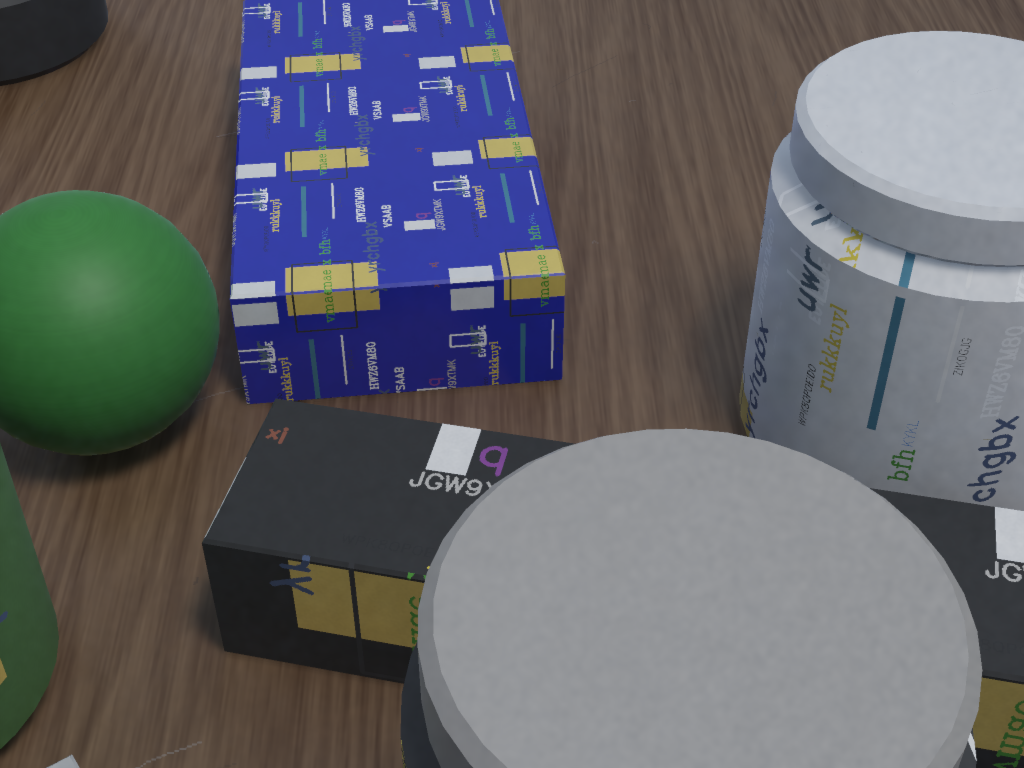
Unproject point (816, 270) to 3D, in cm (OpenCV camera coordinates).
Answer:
(6.7, -2.5, 32.0)

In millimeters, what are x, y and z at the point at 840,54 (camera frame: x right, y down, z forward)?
(77, -78, 340)

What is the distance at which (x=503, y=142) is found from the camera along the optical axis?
0.42 m

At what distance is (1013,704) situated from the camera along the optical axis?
28.2 cm

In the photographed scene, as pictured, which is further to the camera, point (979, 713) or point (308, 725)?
point (308, 725)

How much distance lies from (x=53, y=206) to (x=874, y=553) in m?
0.23

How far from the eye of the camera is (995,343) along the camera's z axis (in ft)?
1.01

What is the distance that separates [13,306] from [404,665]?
4.81 inches

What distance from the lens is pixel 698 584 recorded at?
183mm

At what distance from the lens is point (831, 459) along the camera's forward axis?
1.131 feet

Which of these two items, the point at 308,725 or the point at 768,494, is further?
the point at 308,725

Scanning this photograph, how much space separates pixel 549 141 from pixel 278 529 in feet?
0.74

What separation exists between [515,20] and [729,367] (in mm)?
214

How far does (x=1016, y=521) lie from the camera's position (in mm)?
308

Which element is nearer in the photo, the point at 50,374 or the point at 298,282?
the point at 50,374

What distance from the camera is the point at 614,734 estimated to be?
0.544 ft

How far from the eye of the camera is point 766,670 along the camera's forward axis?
0.17 meters
